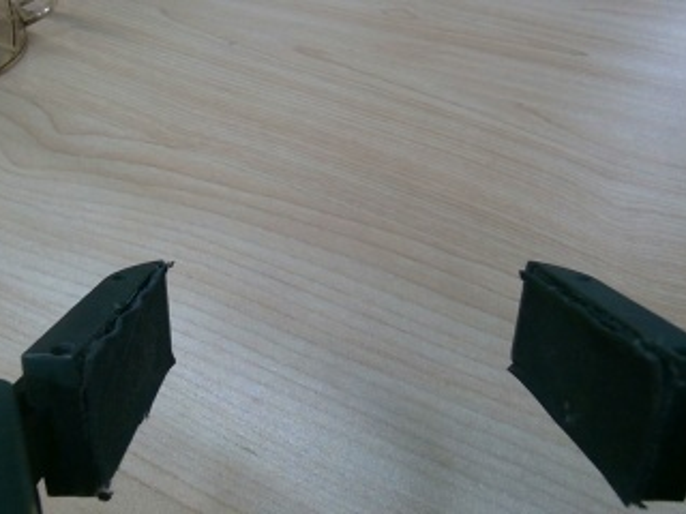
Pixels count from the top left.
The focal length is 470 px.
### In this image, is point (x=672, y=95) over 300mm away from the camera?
No

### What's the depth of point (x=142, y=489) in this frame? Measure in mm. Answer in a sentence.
The camera is separated from point (x=142, y=489) by 126mm.

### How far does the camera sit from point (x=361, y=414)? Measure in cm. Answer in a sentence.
Measured from the camera, point (x=361, y=414) is 14.2cm away.

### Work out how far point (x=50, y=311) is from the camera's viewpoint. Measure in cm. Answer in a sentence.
The camera is separated from point (x=50, y=311) by 15.5cm.

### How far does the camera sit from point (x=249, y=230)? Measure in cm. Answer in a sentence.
The depth of point (x=249, y=230) is 17.9cm.

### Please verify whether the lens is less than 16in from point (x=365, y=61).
Yes

